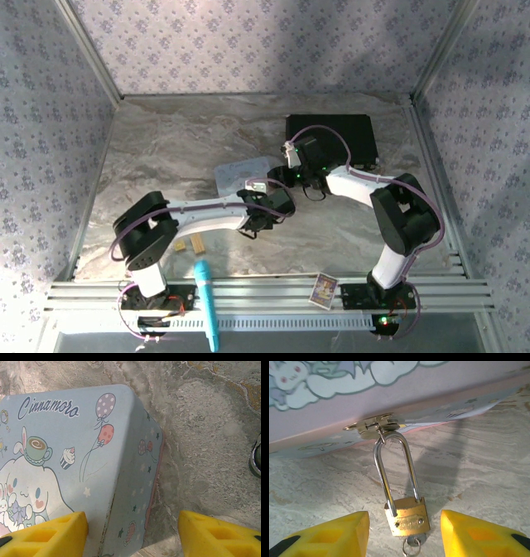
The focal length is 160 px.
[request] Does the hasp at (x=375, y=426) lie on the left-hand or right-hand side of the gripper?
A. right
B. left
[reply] B.
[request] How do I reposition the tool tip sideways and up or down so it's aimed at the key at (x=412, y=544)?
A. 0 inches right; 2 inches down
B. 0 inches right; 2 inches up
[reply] A.
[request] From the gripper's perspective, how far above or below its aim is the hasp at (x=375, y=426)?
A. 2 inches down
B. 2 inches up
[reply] B.
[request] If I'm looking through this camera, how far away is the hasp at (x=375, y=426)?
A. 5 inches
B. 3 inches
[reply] B.
